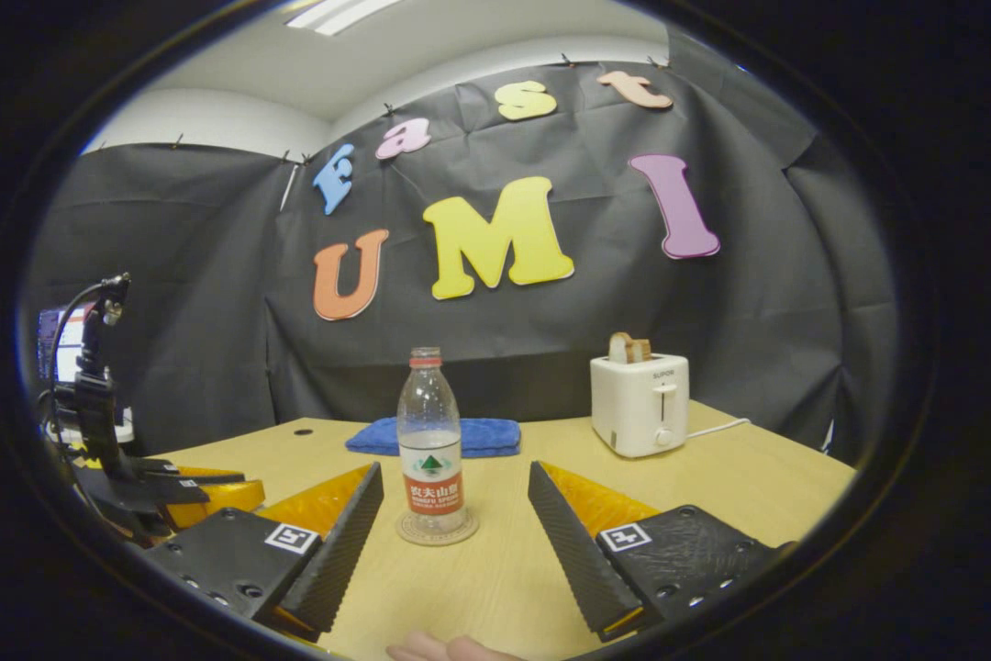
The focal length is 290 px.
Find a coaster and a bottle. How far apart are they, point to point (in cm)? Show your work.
Coaster: pixel (420, 538), depth ≈ 23.9 cm
Bottle: pixel (428, 443), depth ≈ 24.5 cm
Gap in the image plane ≈ 13.3 cm
Depth gap = 24.5 - 23.9 = 0.6 cm
Distance = √(gap in the image plane² + depth gap²) = √(13.3² + 0.6²) = 13.3 cm
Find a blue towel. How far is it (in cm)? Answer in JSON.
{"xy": [489, 434], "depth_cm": 51.6}
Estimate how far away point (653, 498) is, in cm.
23.4
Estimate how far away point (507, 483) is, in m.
0.367
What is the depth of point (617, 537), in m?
0.059
